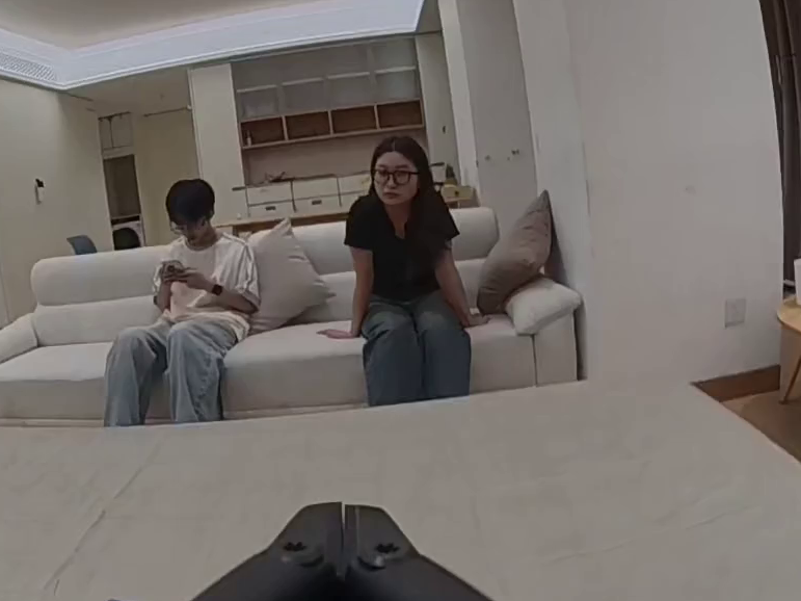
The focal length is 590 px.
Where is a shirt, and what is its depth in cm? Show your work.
Position in the image: (402, 260)
Edges: (345, 240), (439, 258)
Size in pixels = √((439 - 345)² + (258 - 240)²) = 96 px
True size ≈ 34.5 cm
Distance from the camera = focal length × true size / size in pixels = 590 × 34.5 / 96 = 212.0 cm
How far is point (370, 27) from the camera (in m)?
5.304
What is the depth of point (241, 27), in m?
5.399
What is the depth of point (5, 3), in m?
3.813
